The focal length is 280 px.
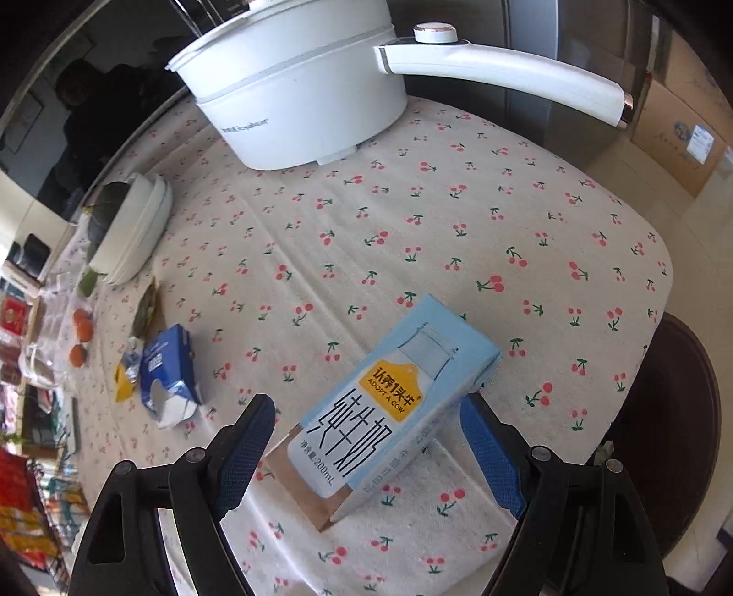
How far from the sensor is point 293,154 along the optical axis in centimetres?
22.9

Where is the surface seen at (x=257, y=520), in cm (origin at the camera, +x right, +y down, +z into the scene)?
(-8.2, 14.5, 15.9)

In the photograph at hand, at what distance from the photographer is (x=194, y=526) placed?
0.140 ft

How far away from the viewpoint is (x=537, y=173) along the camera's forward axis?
0.189m

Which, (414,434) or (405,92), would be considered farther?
(405,92)

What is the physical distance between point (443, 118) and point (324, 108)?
137mm

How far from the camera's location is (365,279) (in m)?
0.190

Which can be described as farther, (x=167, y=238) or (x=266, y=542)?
(x=167, y=238)

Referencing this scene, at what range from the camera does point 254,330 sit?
198 millimetres

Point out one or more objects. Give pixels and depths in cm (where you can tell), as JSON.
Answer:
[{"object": "light blue milk carton", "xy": [393, 404], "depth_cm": 11.9}, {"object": "dark chair", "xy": [664, 412]}]

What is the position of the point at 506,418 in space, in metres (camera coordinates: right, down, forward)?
(0.076, 0.052, 0.136)

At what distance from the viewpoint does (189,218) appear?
11.24 inches

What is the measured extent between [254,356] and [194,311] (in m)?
0.091

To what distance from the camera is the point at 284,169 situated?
0.875ft

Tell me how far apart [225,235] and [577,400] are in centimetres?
32.1

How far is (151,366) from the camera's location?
19.0 centimetres

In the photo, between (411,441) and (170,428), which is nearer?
(411,441)

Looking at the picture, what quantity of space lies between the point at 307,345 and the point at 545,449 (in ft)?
0.493
